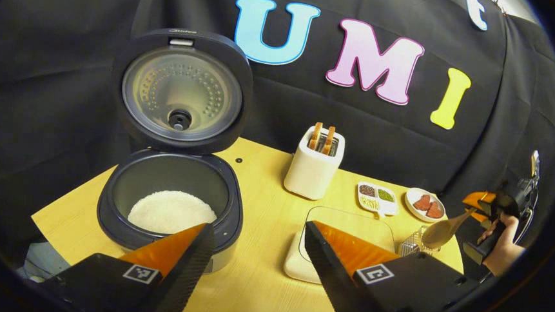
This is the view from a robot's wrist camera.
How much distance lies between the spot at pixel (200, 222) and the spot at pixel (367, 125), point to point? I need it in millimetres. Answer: 710
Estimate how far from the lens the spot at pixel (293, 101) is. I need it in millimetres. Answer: 773
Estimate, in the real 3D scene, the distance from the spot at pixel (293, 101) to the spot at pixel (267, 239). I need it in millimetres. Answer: 574
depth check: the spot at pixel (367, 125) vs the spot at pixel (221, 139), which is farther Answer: spot at pixel (367, 125)
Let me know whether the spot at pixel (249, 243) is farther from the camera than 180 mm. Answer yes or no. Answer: yes
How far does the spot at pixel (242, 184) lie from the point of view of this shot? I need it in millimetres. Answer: 579
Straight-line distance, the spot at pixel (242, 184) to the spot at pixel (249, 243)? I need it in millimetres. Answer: 215
